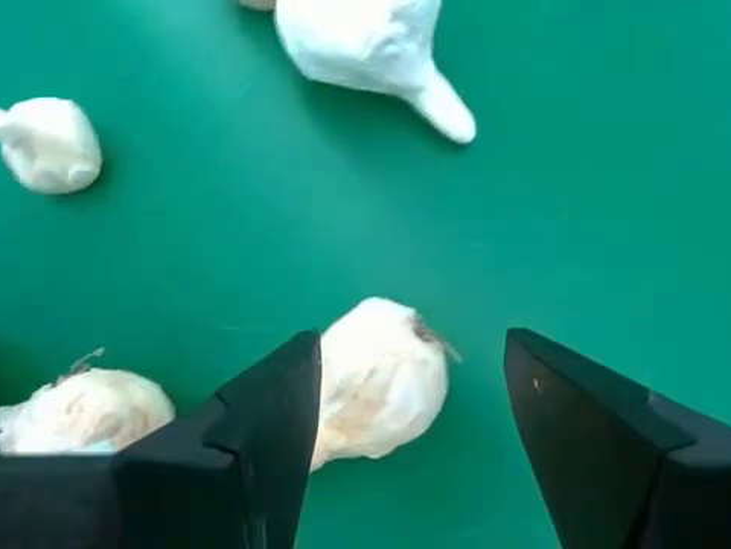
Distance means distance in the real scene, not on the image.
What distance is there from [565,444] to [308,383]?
0.046 meters

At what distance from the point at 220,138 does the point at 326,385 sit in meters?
0.109

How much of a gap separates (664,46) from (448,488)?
0.602 ft

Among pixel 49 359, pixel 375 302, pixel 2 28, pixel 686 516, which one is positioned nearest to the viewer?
pixel 686 516

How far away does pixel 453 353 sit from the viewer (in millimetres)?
165

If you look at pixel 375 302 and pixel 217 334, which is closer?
pixel 375 302

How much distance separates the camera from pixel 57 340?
16.9 cm

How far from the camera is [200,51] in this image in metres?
0.193

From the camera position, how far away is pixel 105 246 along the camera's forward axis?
0.580 ft

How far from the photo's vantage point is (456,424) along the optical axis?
161mm

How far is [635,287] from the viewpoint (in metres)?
0.169

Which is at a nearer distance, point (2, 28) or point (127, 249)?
point (127, 249)

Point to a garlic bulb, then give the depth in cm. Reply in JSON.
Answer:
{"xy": [379, 378], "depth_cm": 12.5}

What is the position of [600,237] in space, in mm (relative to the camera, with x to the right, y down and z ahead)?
(83, -13, 173)

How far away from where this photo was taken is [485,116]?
0.185m

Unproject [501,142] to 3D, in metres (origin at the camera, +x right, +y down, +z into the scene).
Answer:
(0.051, -0.049, 0.182)

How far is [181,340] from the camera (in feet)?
0.552

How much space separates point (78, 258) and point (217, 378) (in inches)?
2.72
